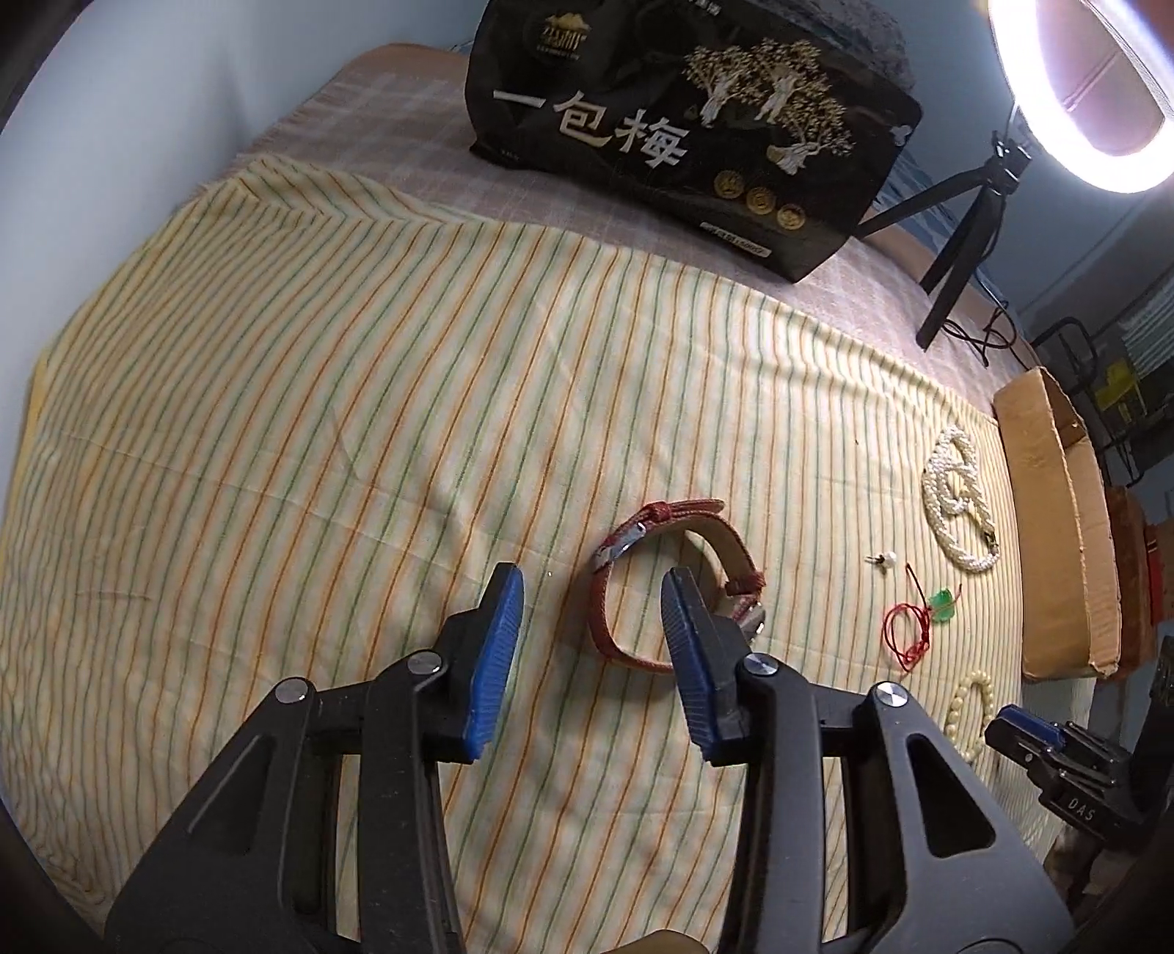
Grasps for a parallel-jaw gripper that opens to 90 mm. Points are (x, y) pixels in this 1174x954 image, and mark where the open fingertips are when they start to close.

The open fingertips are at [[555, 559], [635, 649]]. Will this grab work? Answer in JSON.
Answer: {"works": false, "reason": "finger_hits_object"}

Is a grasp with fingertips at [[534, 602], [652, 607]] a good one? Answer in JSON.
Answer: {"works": true}

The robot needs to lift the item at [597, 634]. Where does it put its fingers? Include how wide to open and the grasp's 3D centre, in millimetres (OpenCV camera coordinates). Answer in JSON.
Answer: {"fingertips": [[561, 553], [643, 579]], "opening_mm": 29, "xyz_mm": [5, 34, 145]}

